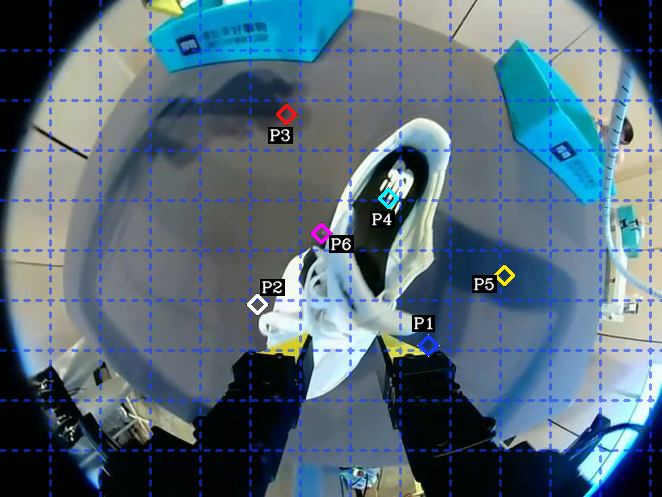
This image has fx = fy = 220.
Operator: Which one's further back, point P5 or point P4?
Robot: Point P5
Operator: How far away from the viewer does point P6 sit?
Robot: 245 mm
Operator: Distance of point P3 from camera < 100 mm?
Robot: Nope
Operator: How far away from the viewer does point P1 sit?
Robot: 254 mm
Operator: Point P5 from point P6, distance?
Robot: 279 mm
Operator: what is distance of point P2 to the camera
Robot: 234 mm
